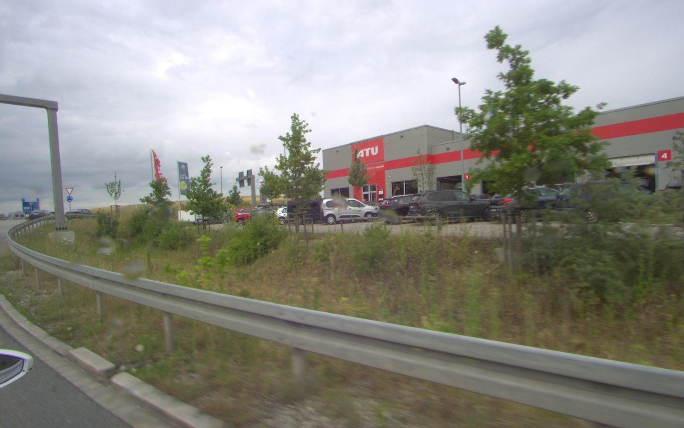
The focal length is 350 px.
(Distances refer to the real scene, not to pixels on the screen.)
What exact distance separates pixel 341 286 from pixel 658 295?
7.67 metres

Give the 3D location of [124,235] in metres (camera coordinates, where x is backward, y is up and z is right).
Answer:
(-32.60, -1.36, -20.28)

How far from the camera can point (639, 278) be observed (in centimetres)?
729

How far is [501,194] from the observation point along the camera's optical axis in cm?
919

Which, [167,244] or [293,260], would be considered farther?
[167,244]

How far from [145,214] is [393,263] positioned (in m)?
30.0

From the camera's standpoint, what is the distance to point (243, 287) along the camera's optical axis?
14.1 meters

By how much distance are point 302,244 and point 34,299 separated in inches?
366

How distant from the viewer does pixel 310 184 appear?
601 inches

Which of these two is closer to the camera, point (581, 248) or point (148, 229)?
point (581, 248)

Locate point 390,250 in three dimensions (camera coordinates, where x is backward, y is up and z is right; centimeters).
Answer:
(-1267, -104, 176)

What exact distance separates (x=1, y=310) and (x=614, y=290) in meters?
11.3

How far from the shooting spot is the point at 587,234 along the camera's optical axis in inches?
307

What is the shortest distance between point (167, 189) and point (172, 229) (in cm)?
591

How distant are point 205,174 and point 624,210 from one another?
2208 cm

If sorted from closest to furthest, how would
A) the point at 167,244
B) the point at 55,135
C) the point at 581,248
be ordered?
the point at 581,248 < the point at 55,135 < the point at 167,244

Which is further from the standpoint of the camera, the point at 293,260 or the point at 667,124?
the point at 667,124

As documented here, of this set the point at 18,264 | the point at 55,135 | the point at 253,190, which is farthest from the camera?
the point at 253,190

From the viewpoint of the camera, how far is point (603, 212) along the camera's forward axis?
297 inches

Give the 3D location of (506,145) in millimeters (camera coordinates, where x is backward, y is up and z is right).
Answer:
(-9166, 1891, 4299)

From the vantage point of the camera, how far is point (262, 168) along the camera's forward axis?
52.7ft

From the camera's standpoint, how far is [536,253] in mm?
8485

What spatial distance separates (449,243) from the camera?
1134 centimetres
